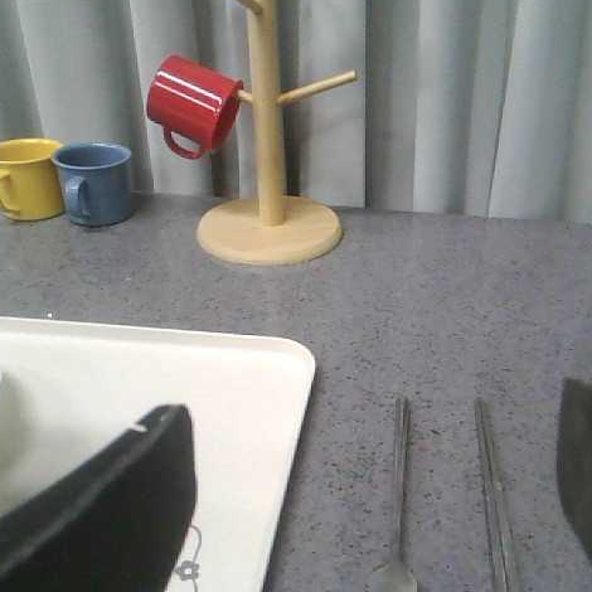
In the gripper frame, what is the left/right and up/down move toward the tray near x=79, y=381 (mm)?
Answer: Left 207 mm and down 151 mm.
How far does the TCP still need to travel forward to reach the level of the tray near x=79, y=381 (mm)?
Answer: About 283 mm.
